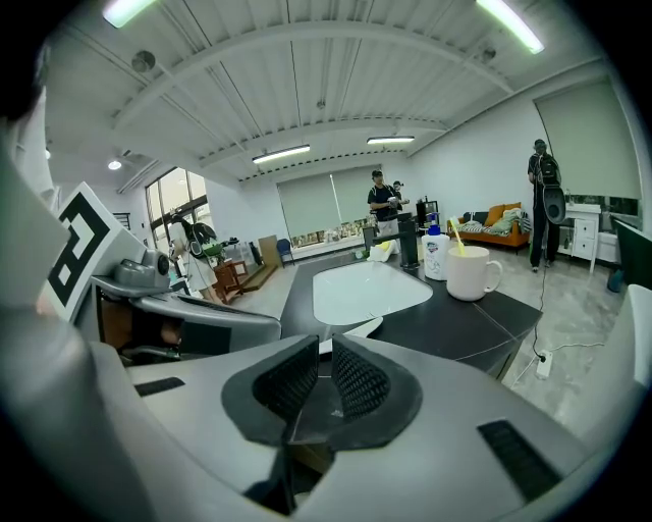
Tell me the distance between the camera and pixel (434, 162).
[A] 110cm
[B] 227cm
[C] 325cm
[D] 158cm
Answer:
C
How far back from the lens is pixel (368, 168)?
[A] 438cm
[B] 284cm
[C] 677cm
[D] 1046cm
Answer:
A
depth of pixel (319, 296)
[A] 44cm
[B] 17cm
[C] 28cm
Answer:
A
Where along the depth axis is pixel (276, 203), counting from the camera?
[A] 936cm
[B] 98cm
[C] 207cm
[D] 440cm
Answer:
D
Find the depth of pixel (220, 228).
[A] 297cm
[B] 432cm
[C] 914cm
[D] 628cm
Answer:
B
